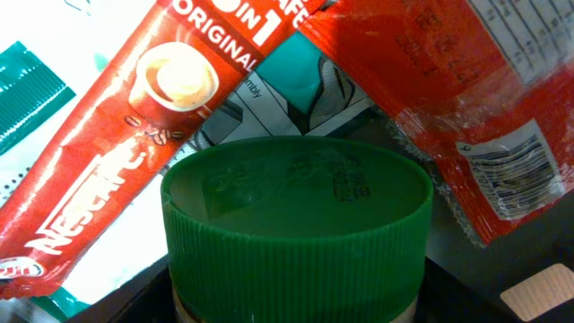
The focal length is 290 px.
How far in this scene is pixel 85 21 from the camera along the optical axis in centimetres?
7.2

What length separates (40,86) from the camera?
83mm

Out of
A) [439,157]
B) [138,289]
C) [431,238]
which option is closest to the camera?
[138,289]

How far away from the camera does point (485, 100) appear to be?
0.253ft

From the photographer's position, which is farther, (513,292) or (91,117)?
(513,292)

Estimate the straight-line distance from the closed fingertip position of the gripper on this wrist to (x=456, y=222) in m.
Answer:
0.07

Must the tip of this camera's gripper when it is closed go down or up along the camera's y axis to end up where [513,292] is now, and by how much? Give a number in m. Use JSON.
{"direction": "down", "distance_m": 0.018}

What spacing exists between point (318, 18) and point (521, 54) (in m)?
0.05

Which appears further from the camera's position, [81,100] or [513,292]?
[513,292]

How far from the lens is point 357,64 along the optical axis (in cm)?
8.2

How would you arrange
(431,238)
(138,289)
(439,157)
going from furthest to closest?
(431,238), (439,157), (138,289)

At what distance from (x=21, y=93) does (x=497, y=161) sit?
0.14 metres

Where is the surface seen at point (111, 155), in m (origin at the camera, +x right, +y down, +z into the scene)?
(-0.048, -0.002, 0.079)

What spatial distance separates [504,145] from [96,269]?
14.5 cm

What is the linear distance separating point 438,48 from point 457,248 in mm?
84

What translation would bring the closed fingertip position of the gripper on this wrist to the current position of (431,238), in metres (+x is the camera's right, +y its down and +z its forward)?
(0.059, -0.003, 0.023)

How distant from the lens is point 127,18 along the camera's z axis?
0.07 m

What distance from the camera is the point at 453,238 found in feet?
0.38

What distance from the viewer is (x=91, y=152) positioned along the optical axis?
0.254 ft

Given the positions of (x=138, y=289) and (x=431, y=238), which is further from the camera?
(x=431, y=238)

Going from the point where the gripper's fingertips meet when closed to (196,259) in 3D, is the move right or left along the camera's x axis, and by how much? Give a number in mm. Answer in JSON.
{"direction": "left", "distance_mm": 18}

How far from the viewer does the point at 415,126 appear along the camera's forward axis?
91mm

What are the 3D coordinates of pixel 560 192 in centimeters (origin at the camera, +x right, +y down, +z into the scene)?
(9.2, 1.0, 9.7)

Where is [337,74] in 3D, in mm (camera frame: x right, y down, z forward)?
(15, -27, 89)

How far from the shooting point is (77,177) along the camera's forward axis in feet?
0.26

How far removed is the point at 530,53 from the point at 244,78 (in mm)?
72
